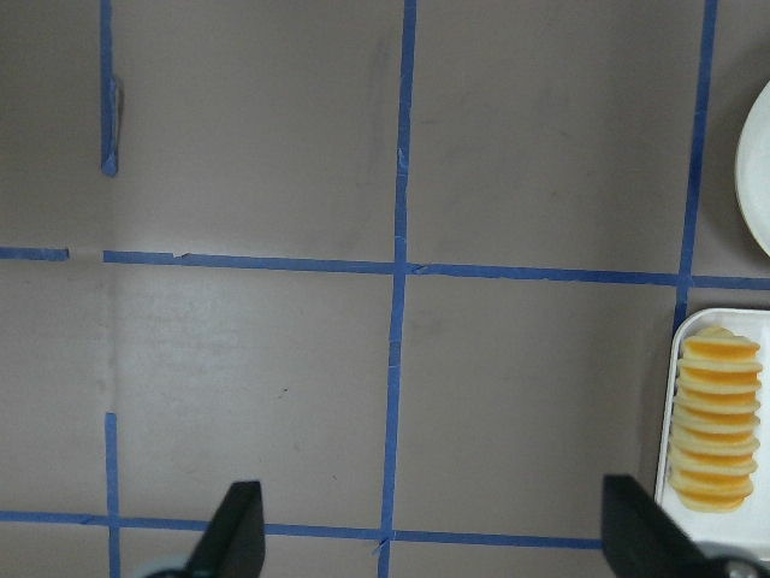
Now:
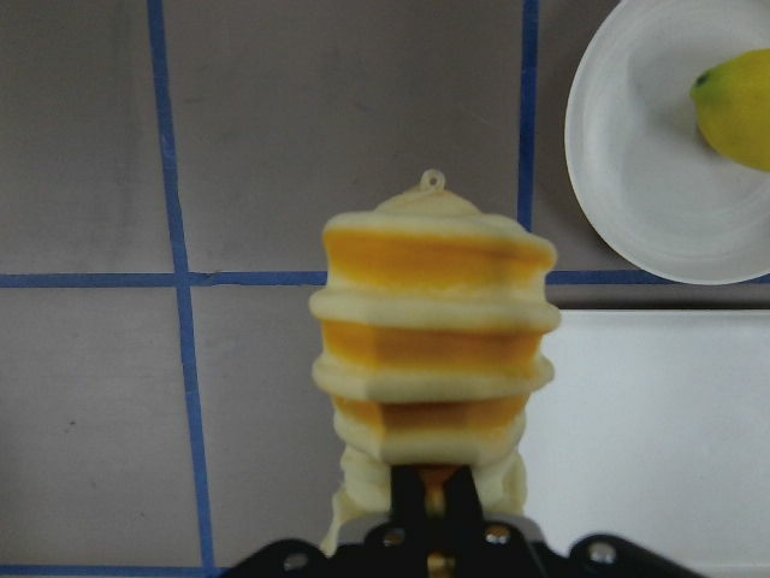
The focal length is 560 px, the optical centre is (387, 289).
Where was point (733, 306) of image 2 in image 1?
out of view
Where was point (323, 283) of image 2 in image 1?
[516, 277]
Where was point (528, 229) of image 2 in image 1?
[692, 241]
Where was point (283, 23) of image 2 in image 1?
[509, 66]
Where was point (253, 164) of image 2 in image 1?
[471, 176]
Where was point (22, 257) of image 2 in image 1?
[266, 242]
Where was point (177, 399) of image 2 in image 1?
[381, 371]
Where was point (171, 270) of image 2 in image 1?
[391, 260]
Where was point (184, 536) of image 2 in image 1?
[369, 498]
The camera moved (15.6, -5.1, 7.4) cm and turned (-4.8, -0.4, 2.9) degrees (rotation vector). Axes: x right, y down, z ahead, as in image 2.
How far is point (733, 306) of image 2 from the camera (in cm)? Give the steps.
Match in image 1: out of view, so can't triangulate
Depth ≈ 39.1 cm
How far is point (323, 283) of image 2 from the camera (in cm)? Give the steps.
Match in image 1: (516, 277)
Lens distortion: small
Without the rotation = (516, 277) rotated by (4.8, 0.4, -2.9) degrees = (519, 223)
Disparity in x = 519 − 323 = 196 px
Pixels from centre = 519 − 387 = 132 px
Depth = (focal length × move right − pixels from centre × move ahead) / disparity = (560 × 15.6 − 132 × 7.4) / 196 = (8736 − 976.8) / 196 = 7759.2 / 196 = 39.6 cm
